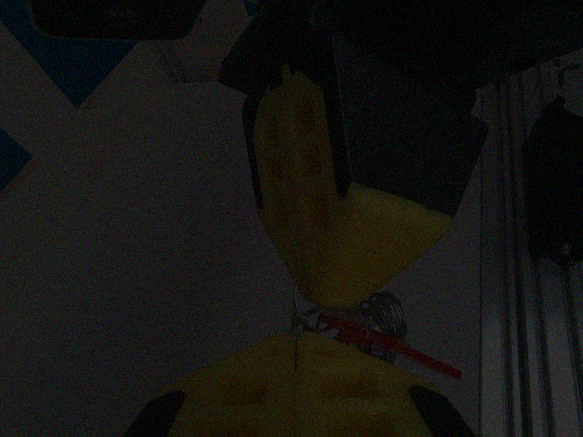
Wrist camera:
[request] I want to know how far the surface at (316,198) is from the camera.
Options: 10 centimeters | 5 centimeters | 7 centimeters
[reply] 10 centimeters
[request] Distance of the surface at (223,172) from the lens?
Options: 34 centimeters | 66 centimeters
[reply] 66 centimeters
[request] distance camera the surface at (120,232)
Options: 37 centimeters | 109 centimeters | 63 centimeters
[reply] 63 centimeters
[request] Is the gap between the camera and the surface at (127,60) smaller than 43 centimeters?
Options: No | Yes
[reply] No
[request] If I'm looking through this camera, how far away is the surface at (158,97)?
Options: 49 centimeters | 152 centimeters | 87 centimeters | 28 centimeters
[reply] 87 centimeters
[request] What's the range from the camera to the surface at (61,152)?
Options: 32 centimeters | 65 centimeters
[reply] 65 centimeters
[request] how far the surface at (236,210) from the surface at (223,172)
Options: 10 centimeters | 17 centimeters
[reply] 10 centimeters
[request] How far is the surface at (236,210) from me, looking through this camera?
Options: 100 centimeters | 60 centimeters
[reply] 60 centimeters
